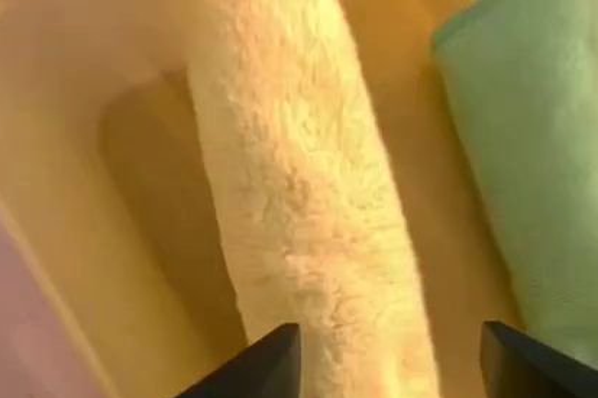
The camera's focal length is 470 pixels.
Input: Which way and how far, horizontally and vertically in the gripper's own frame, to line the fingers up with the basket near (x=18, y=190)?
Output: 4.1 inches left; 1.1 inches up
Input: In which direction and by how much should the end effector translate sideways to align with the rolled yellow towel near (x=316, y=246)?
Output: 0.7 inches left
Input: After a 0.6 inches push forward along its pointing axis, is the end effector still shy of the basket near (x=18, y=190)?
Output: yes
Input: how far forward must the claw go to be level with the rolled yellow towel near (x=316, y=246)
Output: 0.5 inches
